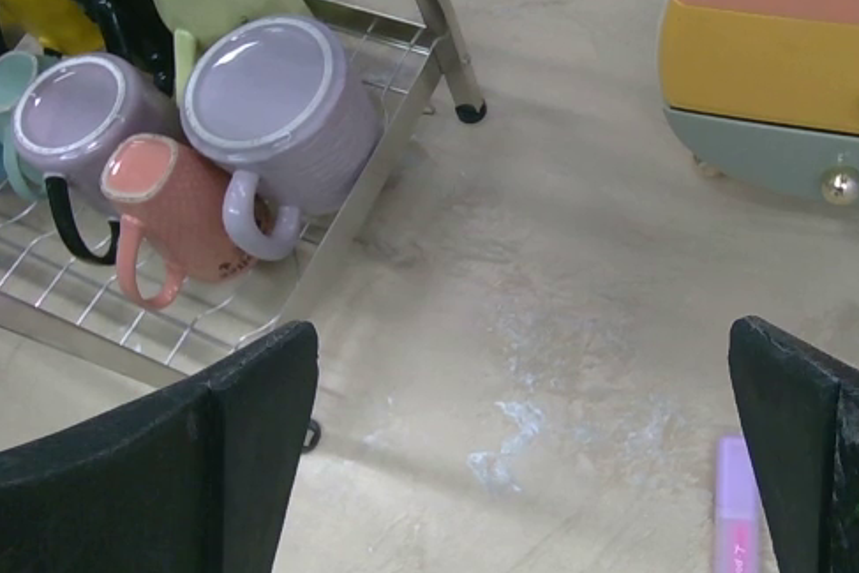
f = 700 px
Tell me the gap between the fingertips and the salmon mug at column 164, row 187.
1. 60.6 centimeters
2. 30.2 centimeters
2. 30.2 centimeters
Left/right offset of the cup at column 94, row 99 with respect to the end effector?
1. left 25.7 centimeters
2. right 25.7 centimeters
1. left 25.7 centimeters
Would a 50 centimeters advance of the TCP along its approach vector fall short of the cup at column 94, row 99?
1. No
2. Yes
1. No
